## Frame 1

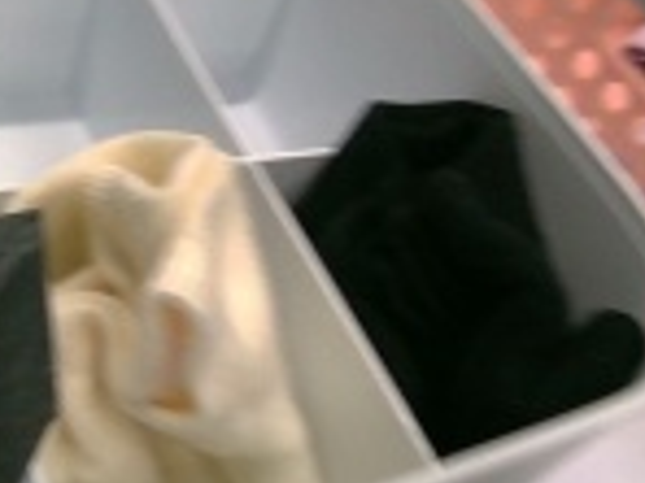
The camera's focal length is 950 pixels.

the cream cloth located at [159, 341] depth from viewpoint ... 5.2in
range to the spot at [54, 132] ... 9.9in
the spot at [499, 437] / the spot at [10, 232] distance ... 4.2in
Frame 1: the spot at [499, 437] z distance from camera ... 6.7in
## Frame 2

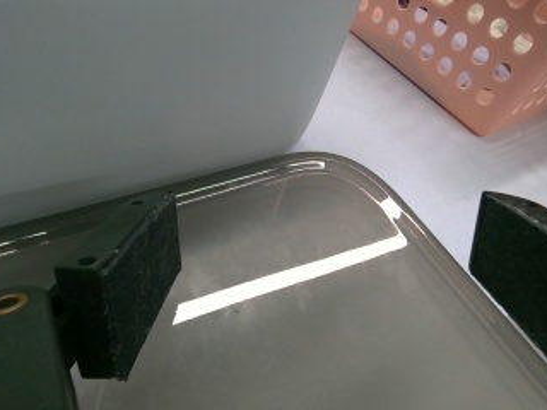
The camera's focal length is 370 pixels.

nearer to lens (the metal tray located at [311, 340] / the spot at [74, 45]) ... The spot at [74, 45]
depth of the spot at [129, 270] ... 2.6in
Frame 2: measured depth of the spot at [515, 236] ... 3.1in
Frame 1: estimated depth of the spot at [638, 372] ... 6.7in
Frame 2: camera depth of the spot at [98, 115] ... 3.9in
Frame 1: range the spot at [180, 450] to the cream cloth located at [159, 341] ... 0.9in
